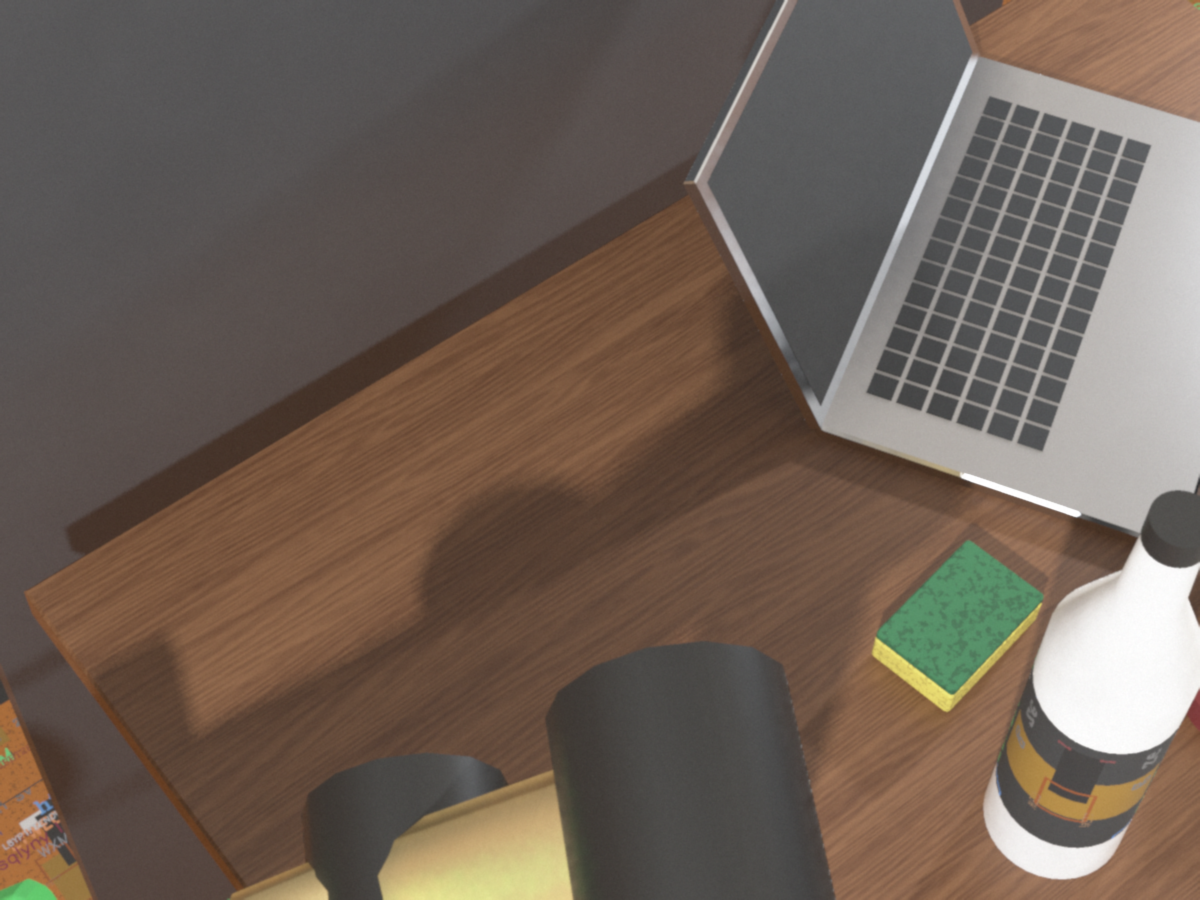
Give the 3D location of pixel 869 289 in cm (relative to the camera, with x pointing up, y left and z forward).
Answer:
(10.0, -16.7, 140.4)

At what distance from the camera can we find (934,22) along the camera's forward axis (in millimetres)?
1469

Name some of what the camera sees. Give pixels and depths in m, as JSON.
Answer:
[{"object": "laptop", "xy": [964, 258], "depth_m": 1.432}, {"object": "bottle", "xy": [1101, 703], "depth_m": 1.057}]

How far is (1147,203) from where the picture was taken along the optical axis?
1462 millimetres

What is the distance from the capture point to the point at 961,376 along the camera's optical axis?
1380 mm

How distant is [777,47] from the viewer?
50.96 inches

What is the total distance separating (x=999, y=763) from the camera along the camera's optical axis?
119.1 cm

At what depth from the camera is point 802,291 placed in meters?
1.33

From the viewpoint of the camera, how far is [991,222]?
1.45 metres

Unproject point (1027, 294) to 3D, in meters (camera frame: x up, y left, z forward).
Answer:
(0.097, -0.268, 1.417)

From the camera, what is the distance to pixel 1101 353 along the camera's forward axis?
1.39 m

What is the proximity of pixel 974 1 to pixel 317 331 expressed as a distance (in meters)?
0.61

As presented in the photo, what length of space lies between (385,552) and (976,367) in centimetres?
37.8

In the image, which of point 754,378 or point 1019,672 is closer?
point 1019,672

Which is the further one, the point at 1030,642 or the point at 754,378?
the point at 754,378

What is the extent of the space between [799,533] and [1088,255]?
0.28 metres

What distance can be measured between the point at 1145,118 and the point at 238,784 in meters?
0.74

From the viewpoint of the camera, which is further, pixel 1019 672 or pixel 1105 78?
pixel 1105 78
